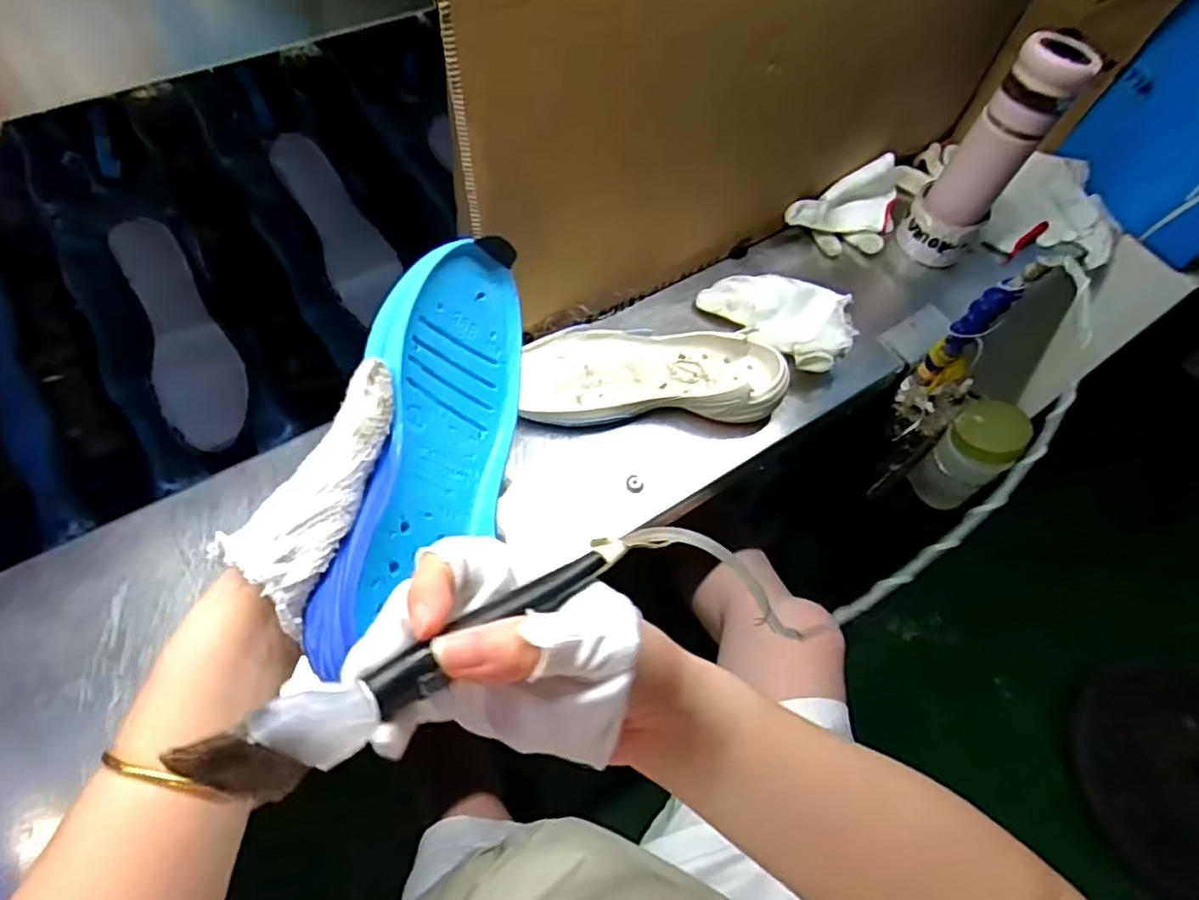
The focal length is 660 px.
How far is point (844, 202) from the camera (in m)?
0.755
